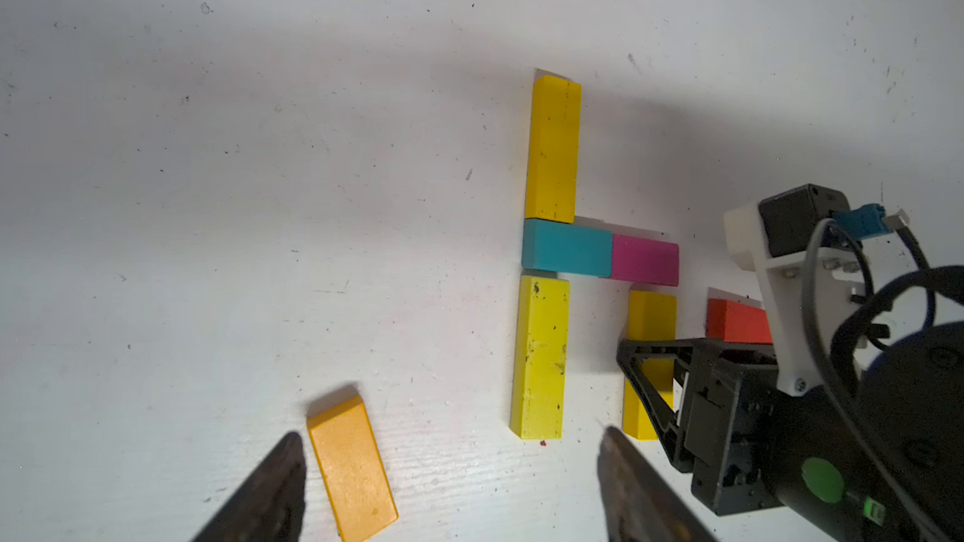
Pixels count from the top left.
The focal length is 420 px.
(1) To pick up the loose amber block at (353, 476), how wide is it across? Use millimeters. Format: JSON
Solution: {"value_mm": 28}
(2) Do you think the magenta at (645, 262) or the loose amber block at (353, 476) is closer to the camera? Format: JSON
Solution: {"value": "loose amber block"}
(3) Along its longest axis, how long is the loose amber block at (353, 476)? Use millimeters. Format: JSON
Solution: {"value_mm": 63}
